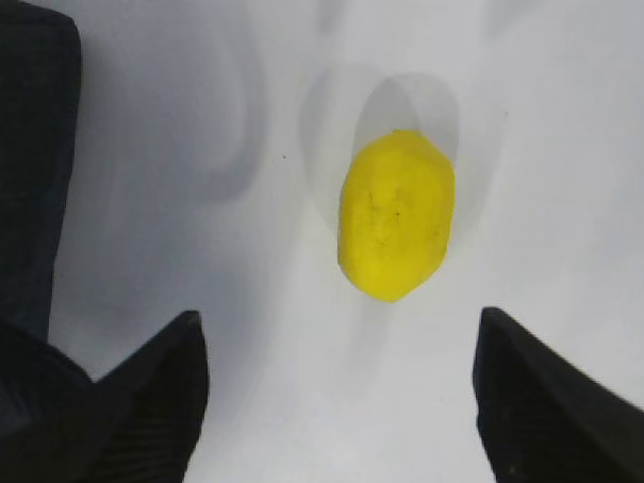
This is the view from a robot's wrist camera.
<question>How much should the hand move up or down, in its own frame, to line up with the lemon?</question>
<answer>In the wrist camera image, the vertical offset of the lemon from the gripper's pointing line is 0.1 cm up.</answer>
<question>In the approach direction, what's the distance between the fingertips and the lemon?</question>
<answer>In the gripper's forward direction, the gap from the tips to the lemon measures 7.9 cm.</answer>
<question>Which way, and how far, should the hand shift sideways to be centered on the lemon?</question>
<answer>The sideways correction needed to align the end effector with the lemon is 2.4 cm to the right.</answer>
